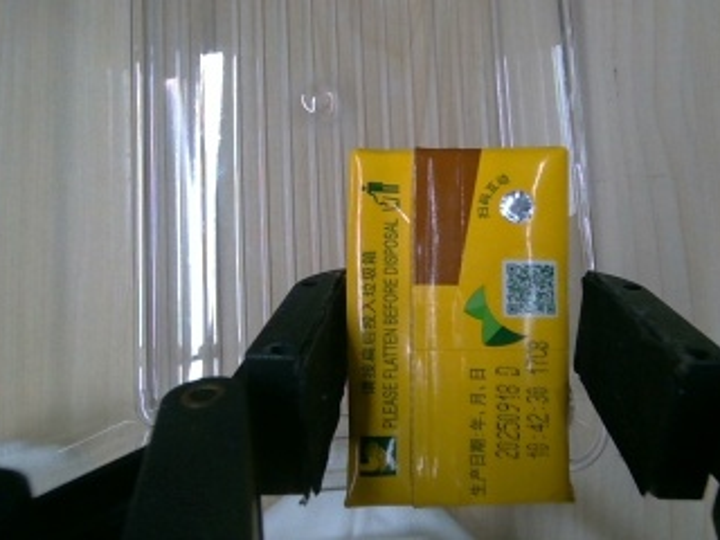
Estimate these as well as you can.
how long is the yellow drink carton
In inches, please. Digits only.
2.4
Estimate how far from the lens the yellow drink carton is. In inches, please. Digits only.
3.3
